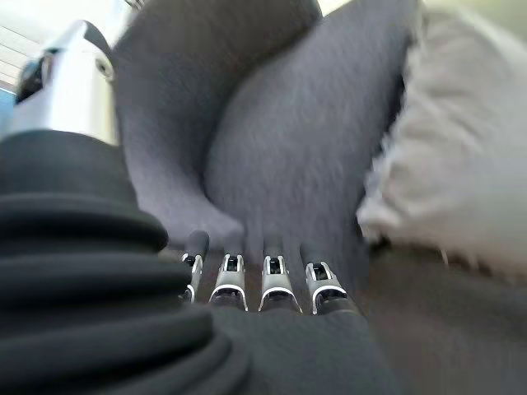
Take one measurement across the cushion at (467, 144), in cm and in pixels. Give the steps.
Actual size ≈ 33.3 cm
Edges: (440, 250), (498, 24)
Apparent size = √((498 − 440)² + (250 − 24)²) = 233 px
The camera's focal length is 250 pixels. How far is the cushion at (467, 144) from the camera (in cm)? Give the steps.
Distance from the camera = focal length × actual size ÷ apparent size = 250 × 33.3 ÷ 233 = 35.7 cm
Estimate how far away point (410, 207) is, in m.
0.363
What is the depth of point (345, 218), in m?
0.399
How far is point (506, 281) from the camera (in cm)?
48.4
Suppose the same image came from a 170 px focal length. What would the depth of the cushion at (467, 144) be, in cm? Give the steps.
Distance from the camera = focal length × actual size ÷ apparent size = 170 × 33.3 ÷ 233 = 24.3 cm
